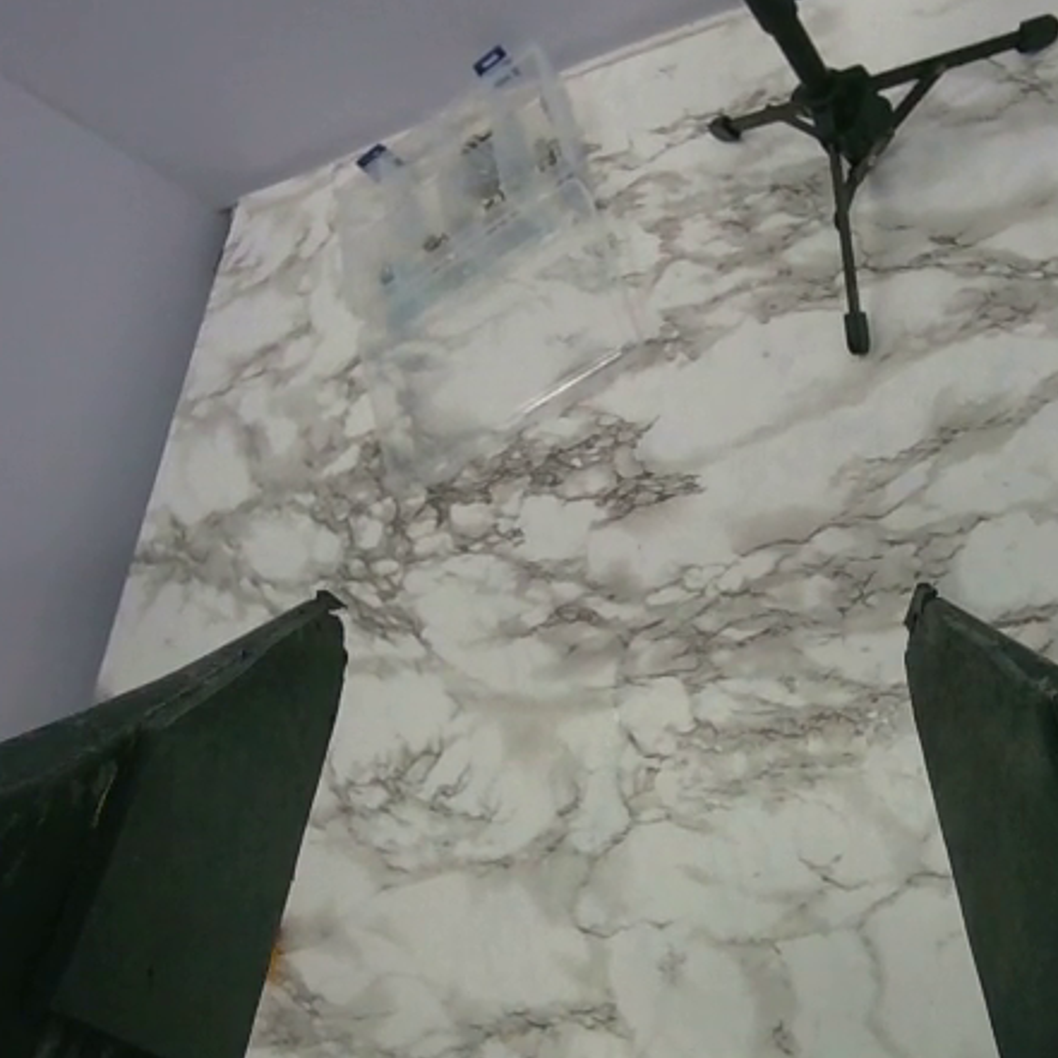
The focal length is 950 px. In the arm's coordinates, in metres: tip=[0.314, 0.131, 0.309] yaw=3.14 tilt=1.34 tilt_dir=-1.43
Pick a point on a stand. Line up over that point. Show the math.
Stand: at (838, 106)
Going straight down, the gripper lands at: (1026, 799)
Offset right in the image ~ -0.021 m
Offset up in the image ~ 0.321 m
Image right, in the arm's axes = (cos(yaw), sin(yaw)) = (cos(3.14), sin(3.14)) = (-1.000, 0.002)
Image up, in the arm's axes = (-sin(yaw), cos(yaw)) = (-0.002, -1.000)
Move = offset right * image right + offset up * image up = -0.021 * (-1.000, 0.002) + 0.321 * (-0.002, -1.000) = (0.020, -0.321) m
New position = tip + move = (0.314, 0.131) + (0.020, -0.321) = (0.334, -0.190) m
Distance to move = sqrt(0.020**2 + (-0.321)**2) = 0.322 m
Lined up already (within 0.02 m)? 0.322 >= 0.02, so no
